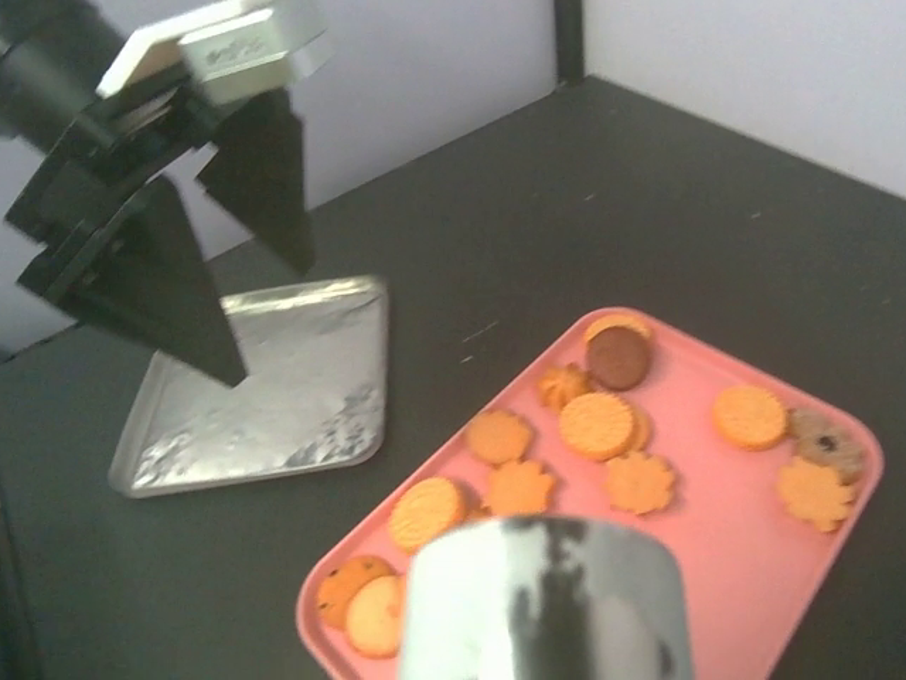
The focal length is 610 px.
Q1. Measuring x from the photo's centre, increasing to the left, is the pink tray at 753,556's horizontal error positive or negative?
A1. negative

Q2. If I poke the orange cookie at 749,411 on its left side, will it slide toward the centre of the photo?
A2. no

